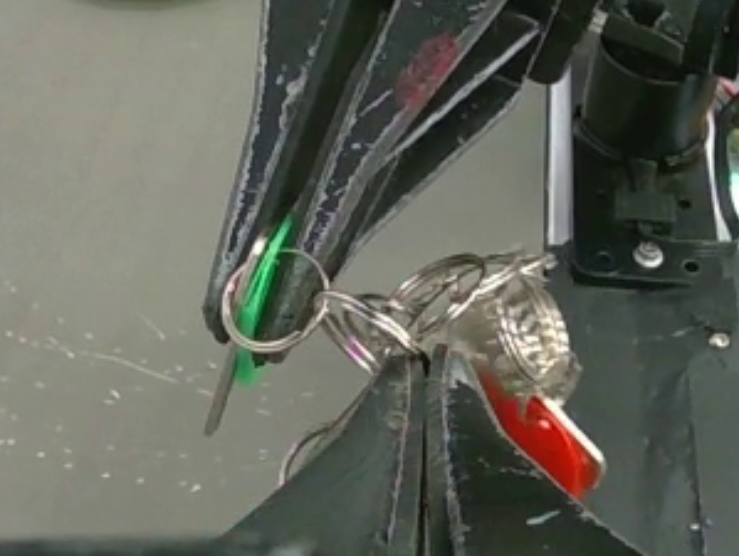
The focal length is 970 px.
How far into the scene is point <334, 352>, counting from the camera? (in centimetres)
42.5cm.
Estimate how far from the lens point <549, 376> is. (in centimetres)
17.4cm.
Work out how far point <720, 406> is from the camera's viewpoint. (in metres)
0.401m.
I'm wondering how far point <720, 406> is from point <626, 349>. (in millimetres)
46mm.
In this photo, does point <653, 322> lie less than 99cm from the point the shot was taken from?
Yes.
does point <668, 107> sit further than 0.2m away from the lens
Yes.
